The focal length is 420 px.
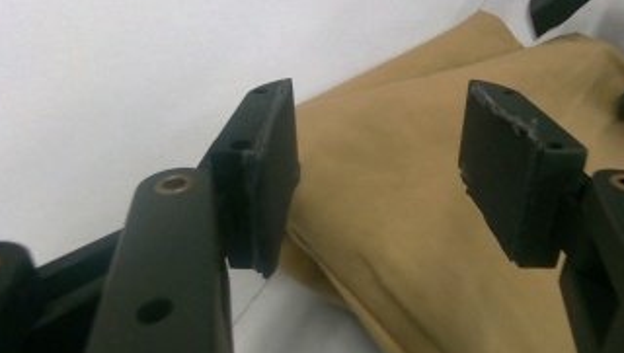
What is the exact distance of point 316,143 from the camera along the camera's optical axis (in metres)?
0.16

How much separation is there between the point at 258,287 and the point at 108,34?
0.14 meters

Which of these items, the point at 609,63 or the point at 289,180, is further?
the point at 609,63

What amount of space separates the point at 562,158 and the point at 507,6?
0.662ft

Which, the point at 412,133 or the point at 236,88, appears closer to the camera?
the point at 412,133

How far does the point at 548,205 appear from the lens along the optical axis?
0.08m

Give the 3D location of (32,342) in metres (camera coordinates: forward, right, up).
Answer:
(0.067, -0.041, -0.024)

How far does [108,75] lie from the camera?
0.19 m

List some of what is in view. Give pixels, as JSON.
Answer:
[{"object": "cloth", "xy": [406, 236]}]

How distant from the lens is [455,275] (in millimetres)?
138

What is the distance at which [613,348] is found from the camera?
0.06 metres

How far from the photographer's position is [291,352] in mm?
145

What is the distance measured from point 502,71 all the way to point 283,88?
109mm

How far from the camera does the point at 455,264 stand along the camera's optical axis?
0.459 ft

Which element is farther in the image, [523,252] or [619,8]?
[619,8]

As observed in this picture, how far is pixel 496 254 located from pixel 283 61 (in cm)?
12.8

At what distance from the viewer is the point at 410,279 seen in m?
0.13

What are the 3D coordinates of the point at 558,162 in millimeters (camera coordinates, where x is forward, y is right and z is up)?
(75, 46, 3)
